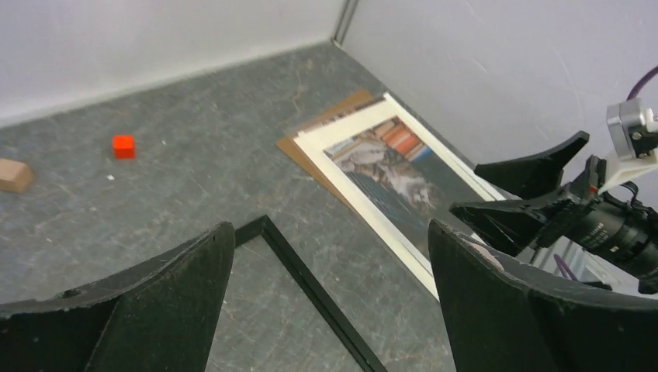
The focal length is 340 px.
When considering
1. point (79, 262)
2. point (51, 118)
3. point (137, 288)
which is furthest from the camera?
point (51, 118)

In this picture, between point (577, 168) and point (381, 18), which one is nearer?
point (577, 168)

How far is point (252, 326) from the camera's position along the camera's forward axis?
0.433m

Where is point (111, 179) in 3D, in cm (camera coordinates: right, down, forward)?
(-32.5, -1.2, 48.4)

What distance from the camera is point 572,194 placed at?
278 mm

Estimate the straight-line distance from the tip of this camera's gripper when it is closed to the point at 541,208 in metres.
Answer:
0.237

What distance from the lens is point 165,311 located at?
88 mm

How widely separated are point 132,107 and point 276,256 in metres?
0.360

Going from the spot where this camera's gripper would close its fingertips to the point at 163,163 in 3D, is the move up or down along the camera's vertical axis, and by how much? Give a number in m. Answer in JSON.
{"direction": "up", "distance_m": 0.056}

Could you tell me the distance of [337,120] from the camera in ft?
2.340

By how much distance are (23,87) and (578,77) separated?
0.913 meters

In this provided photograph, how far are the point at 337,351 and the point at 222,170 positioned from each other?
0.329 m

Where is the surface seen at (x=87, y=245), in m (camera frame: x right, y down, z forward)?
(-0.317, 0.074, 0.426)

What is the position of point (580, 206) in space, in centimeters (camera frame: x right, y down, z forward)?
(20.1, 1.6, 27.1)

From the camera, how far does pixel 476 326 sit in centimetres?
9.8

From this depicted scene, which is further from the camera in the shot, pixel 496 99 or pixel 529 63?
pixel 496 99

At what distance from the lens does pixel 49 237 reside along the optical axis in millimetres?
417

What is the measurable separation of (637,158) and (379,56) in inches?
27.41

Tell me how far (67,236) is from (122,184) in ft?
0.317

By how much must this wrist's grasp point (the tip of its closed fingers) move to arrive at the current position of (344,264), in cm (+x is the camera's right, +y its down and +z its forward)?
(1.8, 10.3, 37.7)

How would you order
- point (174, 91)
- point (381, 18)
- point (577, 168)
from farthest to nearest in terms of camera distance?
point (381, 18), point (577, 168), point (174, 91)

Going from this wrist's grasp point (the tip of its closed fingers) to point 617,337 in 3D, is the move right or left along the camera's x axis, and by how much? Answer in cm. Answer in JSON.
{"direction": "right", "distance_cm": 4.5}

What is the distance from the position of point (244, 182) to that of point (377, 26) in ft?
1.819

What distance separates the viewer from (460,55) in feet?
2.411

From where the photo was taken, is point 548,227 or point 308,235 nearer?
point 548,227

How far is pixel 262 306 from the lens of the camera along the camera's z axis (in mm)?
452

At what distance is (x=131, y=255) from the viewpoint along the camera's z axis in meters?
0.435
